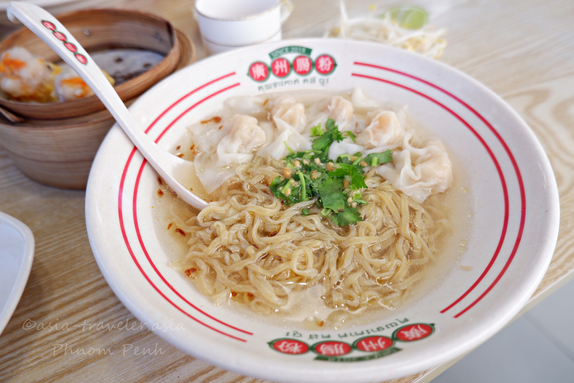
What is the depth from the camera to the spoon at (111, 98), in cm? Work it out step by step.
Edges: (13, 1), (206, 205)
True span across the view: about 16.3 cm
Apparent span = sqrt((206 - 13)^2 + (205 - 1)^2) = 281 px
Focal length: about 370 px
Distance from the camera = focal length * true span / apparent span = 370 * 16.3 / 281 = 21.5 cm
